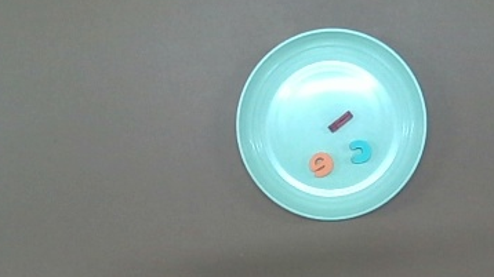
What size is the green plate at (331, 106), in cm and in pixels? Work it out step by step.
True span ~ 19.8 cm
Edges: (331, 29), (331, 219)
Span in pixels = 219 - 29 = 190 px
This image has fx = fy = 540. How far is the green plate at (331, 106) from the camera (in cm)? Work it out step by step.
Distance from the camera = focal length * true span / span in pixels = 540 * 19.8 / 190 = 56.3 cm
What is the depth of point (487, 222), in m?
0.590
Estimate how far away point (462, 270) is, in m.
0.598
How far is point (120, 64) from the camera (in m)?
0.578
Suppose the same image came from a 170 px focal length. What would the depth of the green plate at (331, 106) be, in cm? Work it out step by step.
Distance from the camera = focal length * true span / span in pixels = 170 * 19.8 / 190 = 17.7 cm
